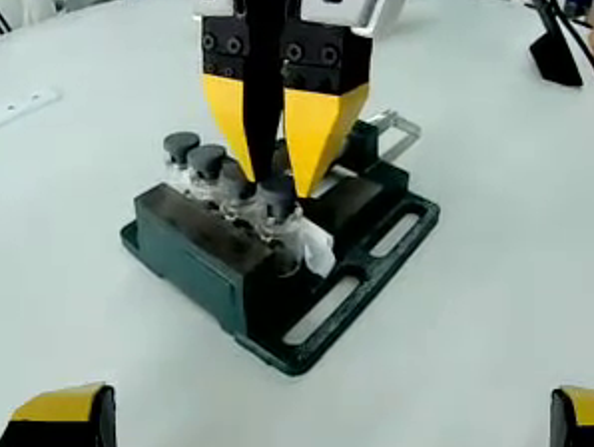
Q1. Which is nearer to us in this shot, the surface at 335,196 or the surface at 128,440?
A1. the surface at 128,440

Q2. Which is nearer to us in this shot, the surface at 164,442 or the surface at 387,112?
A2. the surface at 164,442

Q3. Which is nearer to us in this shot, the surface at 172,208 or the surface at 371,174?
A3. the surface at 172,208

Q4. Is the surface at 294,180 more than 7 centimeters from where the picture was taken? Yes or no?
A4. yes

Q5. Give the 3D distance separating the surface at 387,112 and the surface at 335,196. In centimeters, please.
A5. 10.5 centimeters

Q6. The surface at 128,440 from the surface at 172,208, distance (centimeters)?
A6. 10.7 centimeters

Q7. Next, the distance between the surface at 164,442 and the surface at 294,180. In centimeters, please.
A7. 12.0 centimeters

